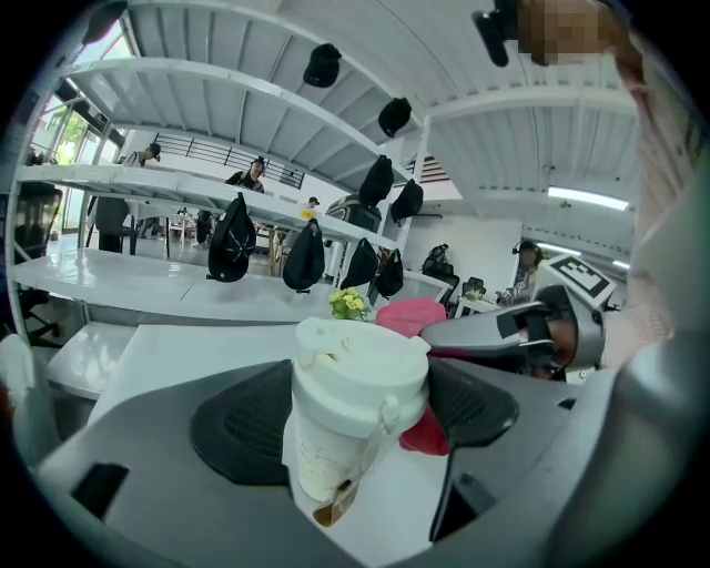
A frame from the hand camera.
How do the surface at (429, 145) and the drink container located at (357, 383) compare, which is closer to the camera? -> The drink container located at (357, 383).
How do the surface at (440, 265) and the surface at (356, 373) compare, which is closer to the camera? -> The surface at (356, 373).
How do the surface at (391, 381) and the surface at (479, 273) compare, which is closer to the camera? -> The surface at (391, 381).
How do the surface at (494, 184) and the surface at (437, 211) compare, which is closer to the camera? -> The surface at (494, 184).
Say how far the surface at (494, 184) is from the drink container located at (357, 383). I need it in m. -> About 3.91 meters.
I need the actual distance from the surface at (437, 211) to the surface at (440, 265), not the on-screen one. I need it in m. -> About 2.73 meters.
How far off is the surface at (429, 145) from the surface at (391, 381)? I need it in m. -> About 2.79 meters.
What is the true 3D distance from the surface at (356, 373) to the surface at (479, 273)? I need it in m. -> About 4.43 meters.
